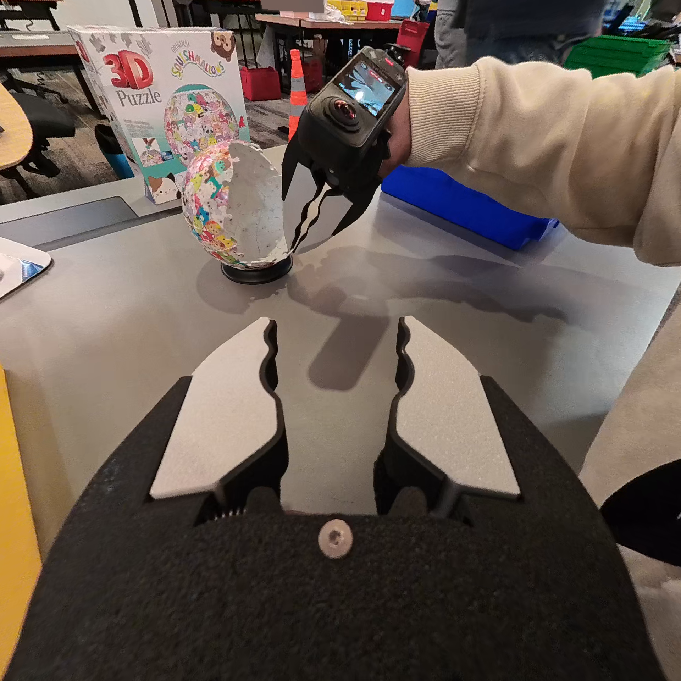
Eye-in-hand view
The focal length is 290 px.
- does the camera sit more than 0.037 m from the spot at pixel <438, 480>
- Yes
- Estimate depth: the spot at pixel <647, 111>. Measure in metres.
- 0.227 m
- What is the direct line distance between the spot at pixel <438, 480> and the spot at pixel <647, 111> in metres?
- 0.349 m
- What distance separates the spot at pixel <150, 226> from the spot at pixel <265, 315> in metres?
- 0.263 m
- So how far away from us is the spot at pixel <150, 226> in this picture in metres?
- 0.419 m
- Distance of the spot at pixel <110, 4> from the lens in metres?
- 3.824 m
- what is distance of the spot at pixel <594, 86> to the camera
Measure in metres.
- 0.241 m
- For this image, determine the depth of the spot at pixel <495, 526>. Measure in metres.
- 0.054 m
